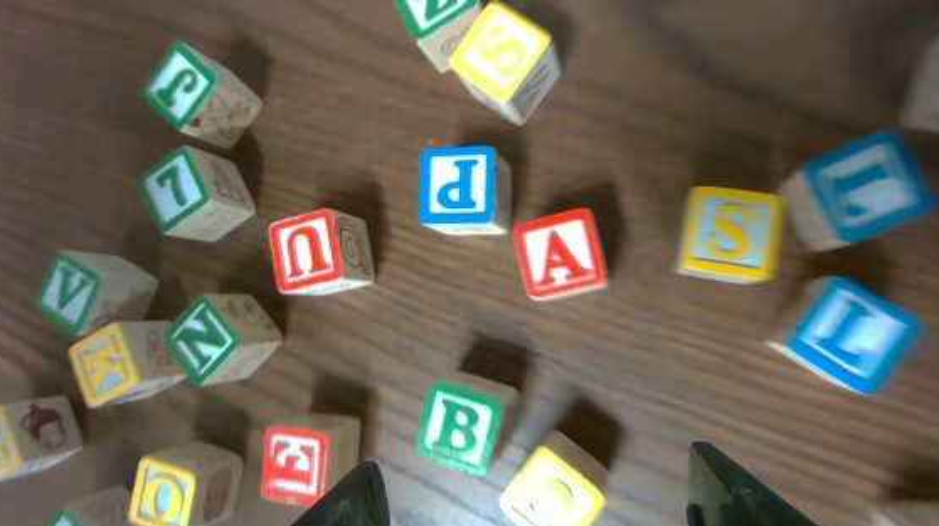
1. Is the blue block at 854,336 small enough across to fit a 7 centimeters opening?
yes
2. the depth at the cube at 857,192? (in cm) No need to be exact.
approximately 18 centimeters
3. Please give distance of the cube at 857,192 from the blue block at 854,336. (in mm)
approximately 48 millimeters
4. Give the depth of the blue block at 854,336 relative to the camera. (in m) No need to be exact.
approximately 0.18 meters
